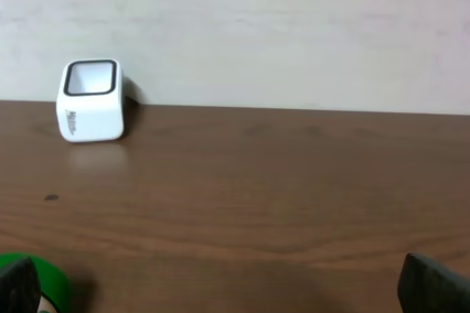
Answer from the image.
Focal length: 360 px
### Is the scanner's width under 19cm? True or false?
True.

### Is it the green-lidded jar or the scanner that's farther from the camera? Reply in plain English.
I think the scanner.

